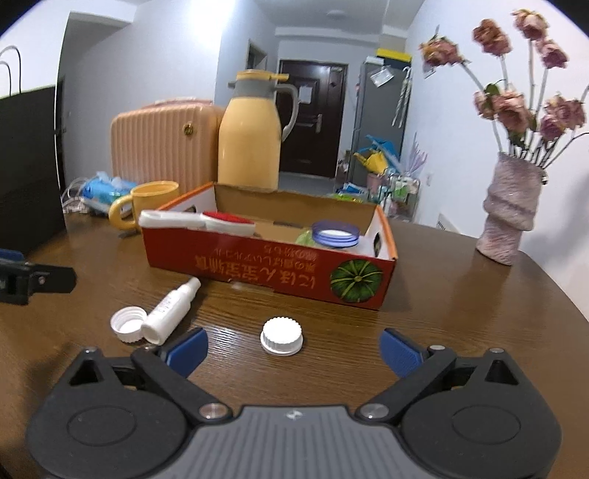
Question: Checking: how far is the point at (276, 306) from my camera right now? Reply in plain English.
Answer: Depth: 31 cm.

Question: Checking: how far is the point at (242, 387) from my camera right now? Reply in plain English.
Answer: Depth: 21 cm.

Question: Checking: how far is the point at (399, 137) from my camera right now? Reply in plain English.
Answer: Depth: 264 cm.

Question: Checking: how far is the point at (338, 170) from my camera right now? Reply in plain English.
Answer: Depth: 391 cm.

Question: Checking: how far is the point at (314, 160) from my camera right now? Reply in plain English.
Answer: Depth: 453 cm.

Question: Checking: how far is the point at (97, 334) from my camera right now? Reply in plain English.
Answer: Depth: 23 cm.

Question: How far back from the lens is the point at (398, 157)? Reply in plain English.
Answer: 267 cm or so.

